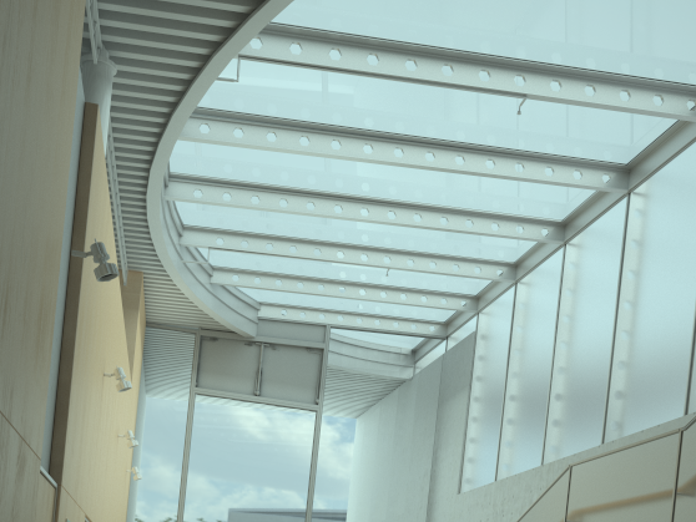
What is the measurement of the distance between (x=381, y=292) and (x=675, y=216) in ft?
21.1

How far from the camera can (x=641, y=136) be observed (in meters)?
10.6

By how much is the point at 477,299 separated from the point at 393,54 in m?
7.35

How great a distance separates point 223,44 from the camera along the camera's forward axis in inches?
324

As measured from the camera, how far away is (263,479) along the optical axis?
1657 centimetres

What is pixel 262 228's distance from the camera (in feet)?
45.3

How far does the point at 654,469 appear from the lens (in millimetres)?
5755

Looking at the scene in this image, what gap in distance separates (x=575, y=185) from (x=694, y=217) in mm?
1720

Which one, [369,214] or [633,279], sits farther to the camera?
[369,214]

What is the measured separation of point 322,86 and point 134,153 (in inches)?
70.1

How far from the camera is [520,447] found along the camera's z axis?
13.0m

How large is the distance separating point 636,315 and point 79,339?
236 inches

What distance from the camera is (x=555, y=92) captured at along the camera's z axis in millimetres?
9495

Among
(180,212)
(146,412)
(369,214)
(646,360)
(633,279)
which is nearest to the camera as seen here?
(646,360)

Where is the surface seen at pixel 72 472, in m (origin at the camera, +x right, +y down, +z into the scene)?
(-1.66, 1.22, 6.39)

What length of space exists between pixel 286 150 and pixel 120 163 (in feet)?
4.96

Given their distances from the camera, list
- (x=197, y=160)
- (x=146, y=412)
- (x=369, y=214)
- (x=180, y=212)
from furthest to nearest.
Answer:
(x=146, y=412) → (x=180, y=212) → (x=369, y=214) → (x=197, y=160)

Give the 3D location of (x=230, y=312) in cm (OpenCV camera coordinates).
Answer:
(-173, 74, 1638)

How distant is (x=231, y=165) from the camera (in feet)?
39.0

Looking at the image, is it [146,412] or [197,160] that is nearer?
[197,160]

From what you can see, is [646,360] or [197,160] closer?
[646,360]

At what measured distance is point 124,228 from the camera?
40.9ft

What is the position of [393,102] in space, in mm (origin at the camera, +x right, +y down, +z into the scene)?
(406, -1287, 10264)
